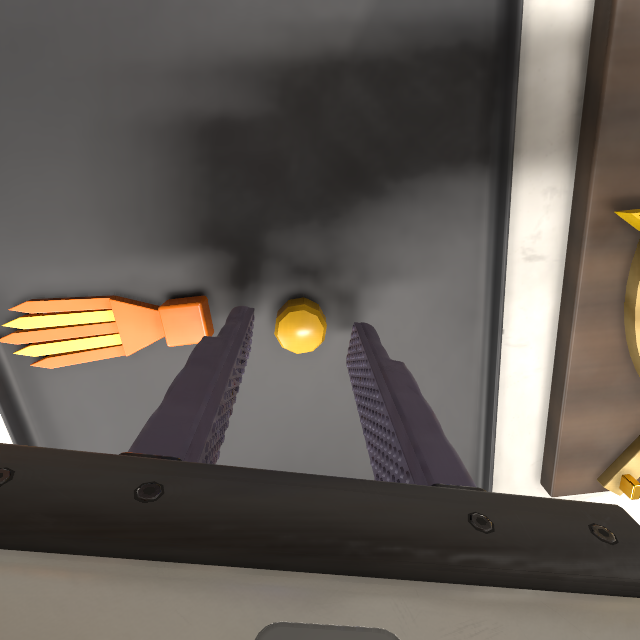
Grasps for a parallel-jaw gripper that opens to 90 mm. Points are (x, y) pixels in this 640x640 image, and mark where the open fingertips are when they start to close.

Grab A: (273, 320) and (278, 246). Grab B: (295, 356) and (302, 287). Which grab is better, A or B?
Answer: B

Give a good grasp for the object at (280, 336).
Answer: [[255, 323], [344, 323]]

